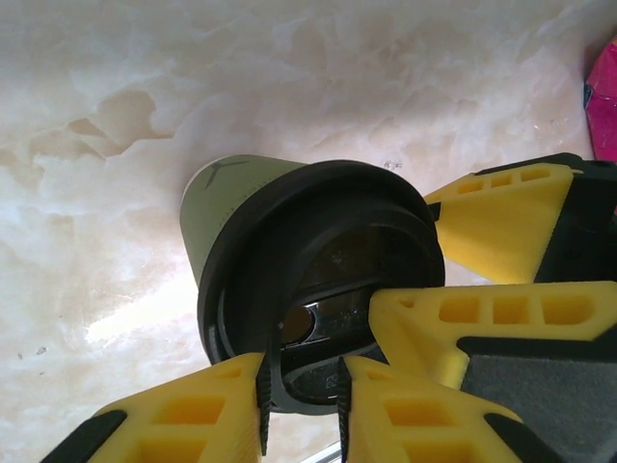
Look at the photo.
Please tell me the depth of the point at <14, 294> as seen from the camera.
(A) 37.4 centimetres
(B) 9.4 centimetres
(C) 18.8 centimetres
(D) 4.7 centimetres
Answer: (C) 18.8 centimetres
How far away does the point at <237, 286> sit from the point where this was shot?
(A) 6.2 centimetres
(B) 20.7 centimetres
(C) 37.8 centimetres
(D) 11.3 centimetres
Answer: (D) 11.3 centimetres
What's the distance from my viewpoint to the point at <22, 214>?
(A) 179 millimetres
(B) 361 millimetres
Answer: (A) 179 millimetres
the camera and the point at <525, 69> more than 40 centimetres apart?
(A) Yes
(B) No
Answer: (B) No
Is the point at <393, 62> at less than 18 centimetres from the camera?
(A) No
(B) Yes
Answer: (A) No
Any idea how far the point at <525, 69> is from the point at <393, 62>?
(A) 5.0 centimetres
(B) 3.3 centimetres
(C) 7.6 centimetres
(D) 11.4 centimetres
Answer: (D) 11.4 centimetres
